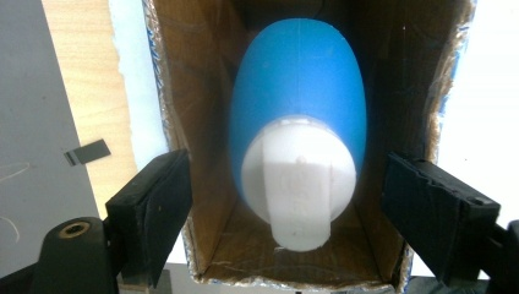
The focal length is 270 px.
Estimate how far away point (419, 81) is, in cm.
10.1
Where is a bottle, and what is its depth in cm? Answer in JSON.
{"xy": [298, 121], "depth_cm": 7.4}
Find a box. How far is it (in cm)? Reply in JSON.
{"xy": [405, 34], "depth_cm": 11.4}
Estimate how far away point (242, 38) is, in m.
0.22
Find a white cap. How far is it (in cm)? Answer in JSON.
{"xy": [298, 168], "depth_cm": 6.8}
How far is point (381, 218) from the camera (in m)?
0.13
